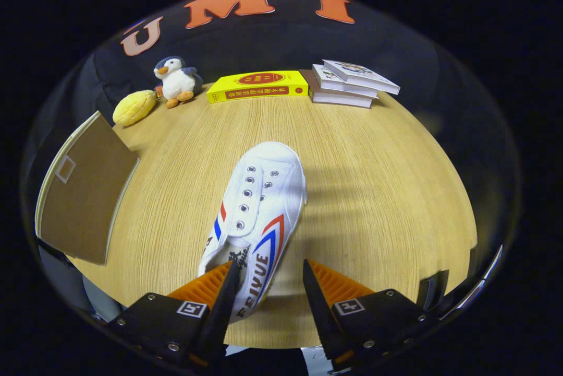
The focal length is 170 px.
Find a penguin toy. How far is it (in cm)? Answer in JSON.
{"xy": [177, 81], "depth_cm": 34.6}
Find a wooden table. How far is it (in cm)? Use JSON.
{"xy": [372, 209], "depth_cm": 19.8}
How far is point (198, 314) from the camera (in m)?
0.060
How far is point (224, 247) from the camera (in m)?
0.148
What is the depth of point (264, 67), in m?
0.474
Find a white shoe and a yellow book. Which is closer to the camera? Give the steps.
White shoe: pixel (258, 219), depth ≈ 15.8 cm
Yellow book: pixel (258, 86), depth ≈ 33.5 cm
Depths: 15.8 < 33.5
Answer: white shoe
